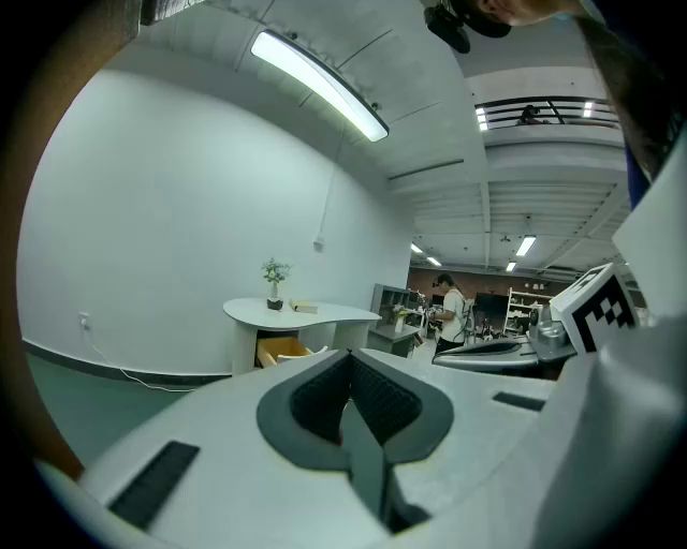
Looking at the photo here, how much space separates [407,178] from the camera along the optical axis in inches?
76.41

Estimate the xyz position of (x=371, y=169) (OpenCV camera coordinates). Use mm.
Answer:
(342, -1343, 1877)

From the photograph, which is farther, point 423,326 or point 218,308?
point 423,326

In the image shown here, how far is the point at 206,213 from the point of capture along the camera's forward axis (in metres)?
0.84

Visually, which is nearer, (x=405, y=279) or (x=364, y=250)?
(x=364, y=250)

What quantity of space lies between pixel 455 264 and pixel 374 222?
4.59 meters

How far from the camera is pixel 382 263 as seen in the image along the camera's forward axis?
219.6 cm

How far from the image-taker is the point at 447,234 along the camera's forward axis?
139.26 inches

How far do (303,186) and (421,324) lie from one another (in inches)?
175.43

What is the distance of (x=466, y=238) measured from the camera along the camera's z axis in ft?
11.33

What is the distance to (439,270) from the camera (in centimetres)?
533.5

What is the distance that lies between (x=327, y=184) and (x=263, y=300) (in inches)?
47.44

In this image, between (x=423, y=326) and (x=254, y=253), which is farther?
(x=423, y=326)

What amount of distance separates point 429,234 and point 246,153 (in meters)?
4.03

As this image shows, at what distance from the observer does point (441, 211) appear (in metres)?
2.66

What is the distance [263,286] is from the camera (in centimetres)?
116.8

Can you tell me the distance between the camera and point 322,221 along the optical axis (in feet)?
4.83

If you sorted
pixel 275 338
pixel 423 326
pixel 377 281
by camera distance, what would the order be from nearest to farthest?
pixel 275 338, pixel 377 281, pixel 423 326

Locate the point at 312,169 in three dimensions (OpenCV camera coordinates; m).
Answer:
(-0.301, -0.958, 1.333)

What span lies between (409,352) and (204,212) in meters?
2.87

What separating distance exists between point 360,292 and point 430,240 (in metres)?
3.40

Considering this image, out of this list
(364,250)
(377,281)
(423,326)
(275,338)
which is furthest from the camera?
(423,326)

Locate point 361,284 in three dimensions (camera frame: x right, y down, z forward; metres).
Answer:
(0.189, 0.137, 1.928)
